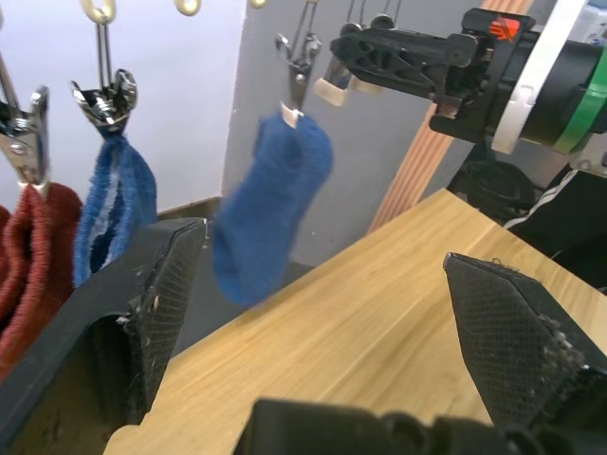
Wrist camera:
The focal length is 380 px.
Between the surface at (513,284) and the surface at (266,356), the object deeper in the scene is the surface at (266,356).
Between the surface at (432,219) and the surface at (138,398), the object deeper in the scene is the surface at (432,219).
Between the surface at (484,139) and the surface at (597,93), the object deeper in the scene is the surface at (484,139).
In this image, the depth of the surface at (256,356) is roughly 30.5 centimetres.
